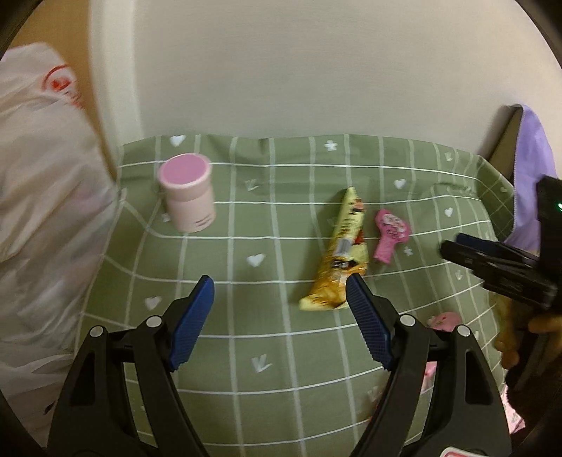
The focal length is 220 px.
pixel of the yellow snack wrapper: x=342, y=253
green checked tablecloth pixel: x=267, y=218
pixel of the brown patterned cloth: Not visible.
